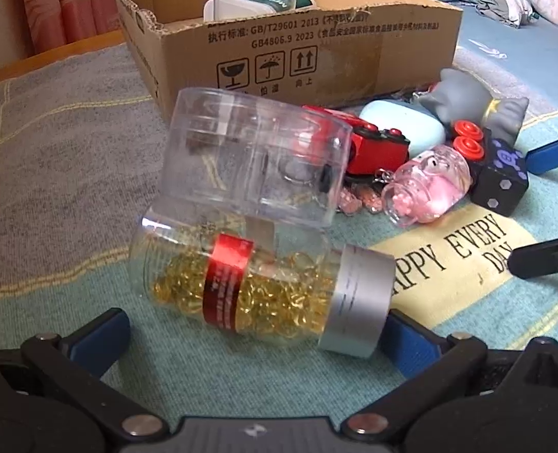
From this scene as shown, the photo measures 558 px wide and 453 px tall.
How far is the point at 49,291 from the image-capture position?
154 millimetres

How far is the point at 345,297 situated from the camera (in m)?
0.118

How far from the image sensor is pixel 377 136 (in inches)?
7.25

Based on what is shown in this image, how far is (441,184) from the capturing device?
7.30 inches

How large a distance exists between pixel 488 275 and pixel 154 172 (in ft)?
0.619

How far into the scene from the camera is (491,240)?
0.188m

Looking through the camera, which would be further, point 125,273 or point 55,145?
point 55,145

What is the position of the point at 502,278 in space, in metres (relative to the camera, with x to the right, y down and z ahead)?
(0.113, 0.027, 0.170)

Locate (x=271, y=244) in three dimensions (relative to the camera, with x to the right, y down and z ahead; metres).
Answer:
(-0.003, 0.006, 0.128)

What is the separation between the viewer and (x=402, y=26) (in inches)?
9.46

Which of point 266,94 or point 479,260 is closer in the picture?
point 479,260

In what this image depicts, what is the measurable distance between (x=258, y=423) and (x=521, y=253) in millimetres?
164

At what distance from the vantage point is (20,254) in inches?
6.50

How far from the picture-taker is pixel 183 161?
128 mm

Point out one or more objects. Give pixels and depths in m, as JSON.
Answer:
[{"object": "blanket", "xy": [43, 185], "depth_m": 0.198}]

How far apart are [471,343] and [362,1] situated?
1.267 feet

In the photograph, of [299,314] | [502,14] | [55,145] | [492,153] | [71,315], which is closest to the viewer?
[299,314]

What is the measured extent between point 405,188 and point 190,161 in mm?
106
